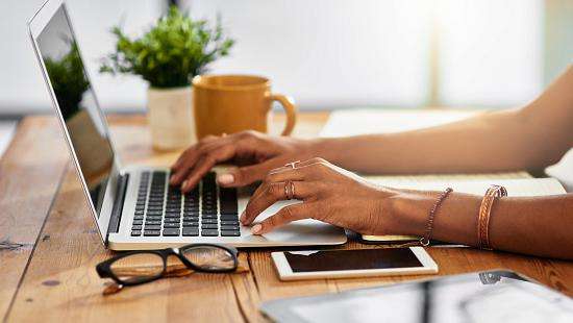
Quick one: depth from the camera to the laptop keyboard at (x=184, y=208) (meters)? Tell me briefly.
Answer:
Depth: 1.40 meters.
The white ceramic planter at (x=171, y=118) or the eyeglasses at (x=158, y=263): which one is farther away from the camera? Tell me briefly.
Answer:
It would be the white ceramic planter.
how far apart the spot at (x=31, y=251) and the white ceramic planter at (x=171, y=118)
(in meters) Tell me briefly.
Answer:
Somewhere around 0.39 meters.
